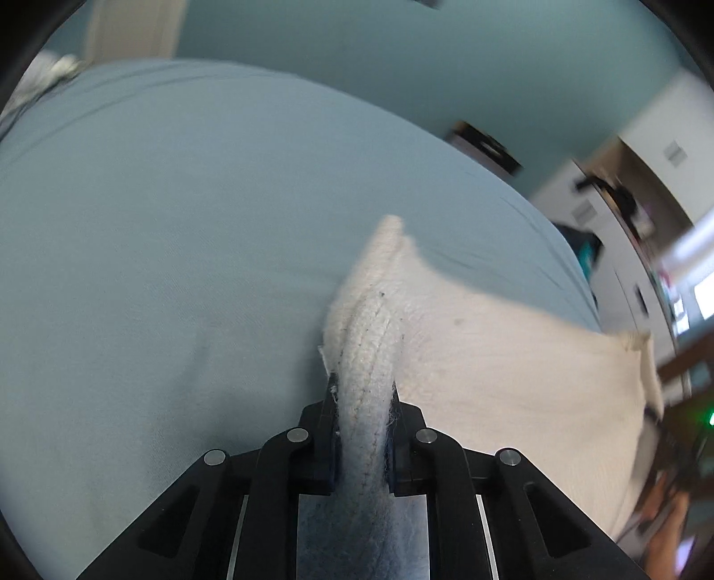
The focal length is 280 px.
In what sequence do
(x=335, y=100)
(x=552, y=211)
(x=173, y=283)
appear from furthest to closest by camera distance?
1. (x=552, y=211)
2. (x=335, y=100)
3. (x=173, y=283)

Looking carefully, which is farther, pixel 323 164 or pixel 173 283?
pixel 323 164

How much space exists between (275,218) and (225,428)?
0.610 ft

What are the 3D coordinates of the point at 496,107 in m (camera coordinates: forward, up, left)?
(1.106, 1.123, -0.762)

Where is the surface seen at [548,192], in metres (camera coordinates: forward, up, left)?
(1.424, 0.776, -1.266)

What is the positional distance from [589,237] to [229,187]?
1571mm

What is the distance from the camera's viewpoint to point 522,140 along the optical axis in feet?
4.094

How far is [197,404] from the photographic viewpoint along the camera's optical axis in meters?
0.153

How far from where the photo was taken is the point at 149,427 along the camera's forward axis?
13.7 cm

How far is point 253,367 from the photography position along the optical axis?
7.17 inches

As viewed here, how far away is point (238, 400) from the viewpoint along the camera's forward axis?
0.550ft

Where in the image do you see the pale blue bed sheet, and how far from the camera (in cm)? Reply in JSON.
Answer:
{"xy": [178, 223], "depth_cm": 21.2}

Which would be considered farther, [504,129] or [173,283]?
[504,129]

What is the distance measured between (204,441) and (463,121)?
5.614ft

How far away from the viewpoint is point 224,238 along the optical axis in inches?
8.68

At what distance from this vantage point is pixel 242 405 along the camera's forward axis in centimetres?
16.7

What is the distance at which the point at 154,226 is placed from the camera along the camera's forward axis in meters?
0.199

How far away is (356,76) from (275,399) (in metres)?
1.534
